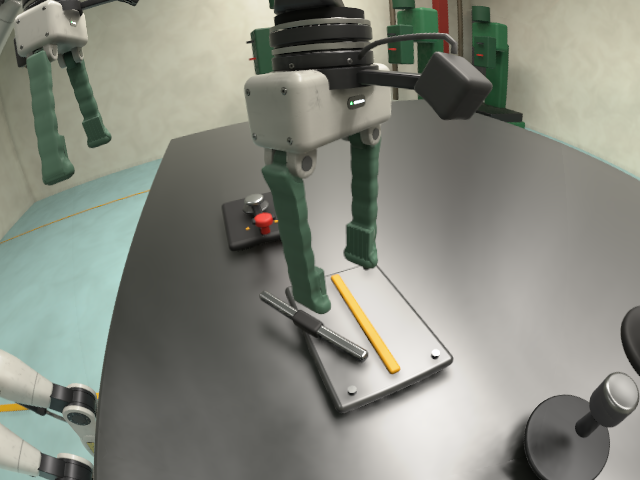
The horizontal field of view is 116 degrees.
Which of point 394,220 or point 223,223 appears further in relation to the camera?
point 223,223

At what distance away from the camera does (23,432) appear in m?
0.841

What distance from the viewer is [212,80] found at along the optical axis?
156.93 inches

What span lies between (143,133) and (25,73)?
231.7 centimetres

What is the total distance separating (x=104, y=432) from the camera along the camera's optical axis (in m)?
0.236

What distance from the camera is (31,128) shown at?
3159mm

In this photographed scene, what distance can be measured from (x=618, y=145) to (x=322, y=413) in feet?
17.134

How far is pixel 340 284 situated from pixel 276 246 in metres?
0.166

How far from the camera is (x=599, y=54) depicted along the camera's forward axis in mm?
2648

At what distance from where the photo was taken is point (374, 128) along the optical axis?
0.220 m

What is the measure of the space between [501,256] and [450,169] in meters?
0.361

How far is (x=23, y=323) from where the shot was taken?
4.832ft

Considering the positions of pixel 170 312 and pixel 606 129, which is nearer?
pixel 170 312

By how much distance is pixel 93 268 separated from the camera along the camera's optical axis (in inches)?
77.96

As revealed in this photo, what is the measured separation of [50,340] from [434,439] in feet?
7.017

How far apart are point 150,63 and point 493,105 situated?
17.189 ft

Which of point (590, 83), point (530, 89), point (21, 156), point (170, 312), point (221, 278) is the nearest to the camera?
point (170, 312)

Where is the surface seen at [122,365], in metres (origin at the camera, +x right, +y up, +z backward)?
(-0.243, -0.154, -0.314)

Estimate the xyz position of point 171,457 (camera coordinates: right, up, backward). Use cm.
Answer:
(-13.9, -20.4, -22.4)

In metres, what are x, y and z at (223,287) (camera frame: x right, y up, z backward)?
(-0.137, -0.067, -0.429)

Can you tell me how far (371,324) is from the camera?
32.0 centimetres

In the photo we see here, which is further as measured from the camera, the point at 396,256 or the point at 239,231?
the point at 239,231

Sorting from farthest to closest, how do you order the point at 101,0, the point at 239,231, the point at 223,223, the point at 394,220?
the point at 223,223 → the point at 394,220 → the point at 239,231 → the point at 101,0
